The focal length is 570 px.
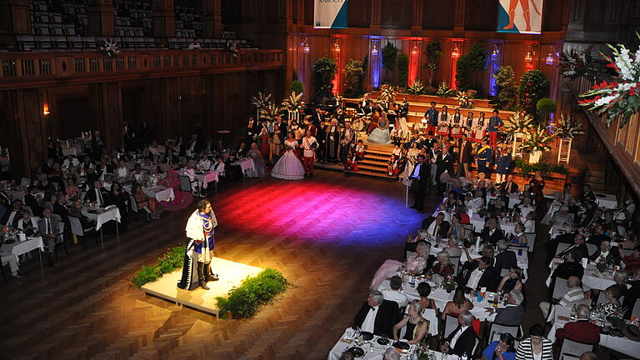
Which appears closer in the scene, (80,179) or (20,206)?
(20,206)

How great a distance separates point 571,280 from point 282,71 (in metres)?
19.0

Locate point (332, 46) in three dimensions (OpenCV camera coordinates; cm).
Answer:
(60, -626, 2667)

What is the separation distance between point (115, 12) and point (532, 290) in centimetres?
1754

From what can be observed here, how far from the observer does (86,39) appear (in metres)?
16.5

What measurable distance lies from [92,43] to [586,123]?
15.7m

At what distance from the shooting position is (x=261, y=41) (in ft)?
82.4

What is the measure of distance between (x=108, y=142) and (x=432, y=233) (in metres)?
11.1

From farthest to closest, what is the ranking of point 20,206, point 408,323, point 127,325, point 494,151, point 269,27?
point 269,27
point 494,151
point 20,206
point 127,325
point 408,323

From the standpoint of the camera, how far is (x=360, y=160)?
722 inches

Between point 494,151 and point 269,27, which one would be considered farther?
point 269,27

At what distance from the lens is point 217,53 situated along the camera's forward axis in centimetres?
2041

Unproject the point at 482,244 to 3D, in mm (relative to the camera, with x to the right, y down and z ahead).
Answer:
(2686, 1065, 9391)

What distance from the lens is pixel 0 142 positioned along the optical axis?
1645cm

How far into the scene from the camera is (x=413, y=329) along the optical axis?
23.3ft

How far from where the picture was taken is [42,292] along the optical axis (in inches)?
371

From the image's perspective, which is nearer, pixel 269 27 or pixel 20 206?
pixel 20 206

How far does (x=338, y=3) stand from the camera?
16.6 metres

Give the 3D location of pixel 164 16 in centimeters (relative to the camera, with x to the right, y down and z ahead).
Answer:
(-544, -573, 1994)

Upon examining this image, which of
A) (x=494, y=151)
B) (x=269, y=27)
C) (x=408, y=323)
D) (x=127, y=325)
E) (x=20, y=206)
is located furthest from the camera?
(x=269, y=27)

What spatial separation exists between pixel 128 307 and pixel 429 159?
822cm

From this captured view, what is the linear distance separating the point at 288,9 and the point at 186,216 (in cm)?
1396

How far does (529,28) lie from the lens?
14242mm
